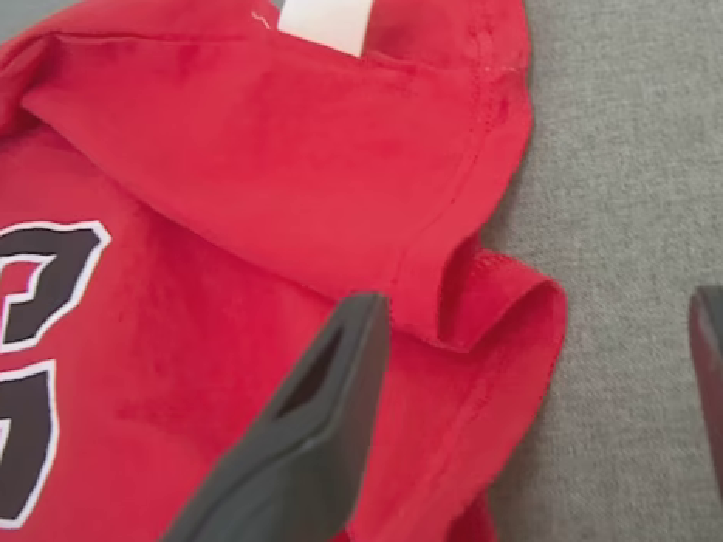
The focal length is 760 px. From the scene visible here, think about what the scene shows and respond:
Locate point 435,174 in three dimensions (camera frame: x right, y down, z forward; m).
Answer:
(0.020, -0.026, 0.204)

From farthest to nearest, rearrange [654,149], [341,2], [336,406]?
1. [341,2]
2. [654,149]
3. [336,406]

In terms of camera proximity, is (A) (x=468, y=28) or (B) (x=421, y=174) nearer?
(B) (x=421, y=174)

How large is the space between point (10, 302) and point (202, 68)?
8.4 centimetres

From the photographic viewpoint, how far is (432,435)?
16.1cm

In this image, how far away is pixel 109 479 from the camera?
19.3cm

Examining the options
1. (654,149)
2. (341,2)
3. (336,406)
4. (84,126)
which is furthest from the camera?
(84,126)

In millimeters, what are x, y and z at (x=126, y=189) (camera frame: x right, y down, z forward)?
(-64, -24, 239)

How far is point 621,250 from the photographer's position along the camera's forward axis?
182mm

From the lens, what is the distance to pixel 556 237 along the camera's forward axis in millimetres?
191

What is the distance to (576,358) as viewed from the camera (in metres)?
0.173

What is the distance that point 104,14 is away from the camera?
0.265 metres

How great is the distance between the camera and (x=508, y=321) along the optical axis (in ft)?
0.582

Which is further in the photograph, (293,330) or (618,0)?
(618,0)

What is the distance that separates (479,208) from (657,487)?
7.9cm

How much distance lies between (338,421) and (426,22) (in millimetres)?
180

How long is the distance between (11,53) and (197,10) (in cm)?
6.5

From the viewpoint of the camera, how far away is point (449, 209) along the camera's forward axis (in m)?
0.192

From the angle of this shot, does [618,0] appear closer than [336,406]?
No

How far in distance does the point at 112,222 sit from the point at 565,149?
12.9 cm

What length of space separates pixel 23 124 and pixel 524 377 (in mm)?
203

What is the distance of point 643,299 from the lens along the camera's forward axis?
173 mm

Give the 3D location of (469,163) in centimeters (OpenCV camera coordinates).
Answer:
(2.9, -2.9, 20.4)
